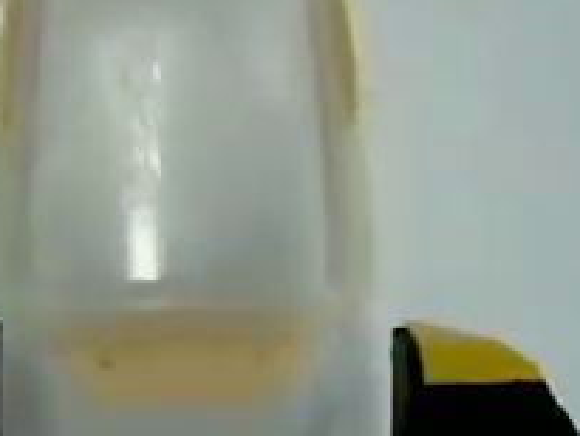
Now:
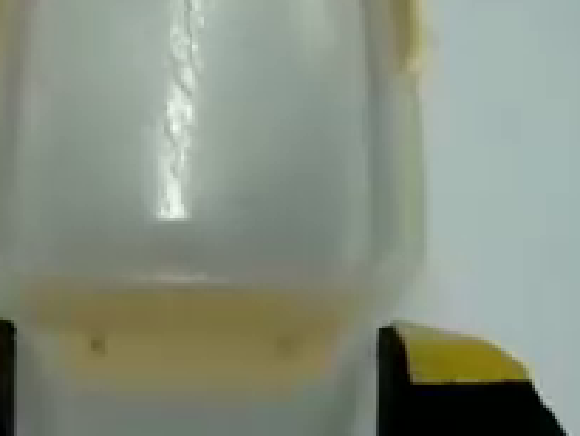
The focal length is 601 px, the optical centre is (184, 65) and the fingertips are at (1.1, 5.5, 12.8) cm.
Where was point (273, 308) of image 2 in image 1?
[247, 323]
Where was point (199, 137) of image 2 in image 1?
[173, 184]
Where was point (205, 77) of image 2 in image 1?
[176, 134]
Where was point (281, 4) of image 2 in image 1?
[243, 68]
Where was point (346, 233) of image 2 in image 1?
[305, 258]
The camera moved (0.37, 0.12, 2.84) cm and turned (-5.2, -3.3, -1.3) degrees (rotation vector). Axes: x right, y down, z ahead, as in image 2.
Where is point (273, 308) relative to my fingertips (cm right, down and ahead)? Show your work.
In image 1: (247, 323)
Lens distortion: too large to triangulate
Estimated depth ≈ 13.2 cm
Right of the camera ≈ 2.1 cm
Down from the camera ≈ 5.7 cm
Offset = (right, down, depth) - fingertips = (2.1, 5.7, 13.2) - (1.1, 5.5, 12.8) = (1.0, 0.2, 0.4) cm
Would the fingertips close on that exact spot? yes
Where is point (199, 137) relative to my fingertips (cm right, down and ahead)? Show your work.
In image 1: (173, 184)
Lens distortion: small
Corrected for the turn = (173, 184) rotated by (5.2, 3.3, 1.3) degrees = (206, 128)
Parallax in y = 128 - 137 = -9 px, too small to triangulate
Estimated depth ≈ 14.5 cm
Right of the camera = (x - centre x) · depth / focal length = (199 - 184) · 14.5 / 601 = 0.4 cm
Down from the camera = (y - centre y) · depth / focal length = (137 - 65) · 14.5 / 601 = 1.7 cm
Offset = (right, down, depth) - fingertips = (0.4, 1.7, 14.5) - (1.1, 5.5, 12.8) = (-0.7, -3.8, 1.7) cm
Would the fingertips close on that exact spot? no
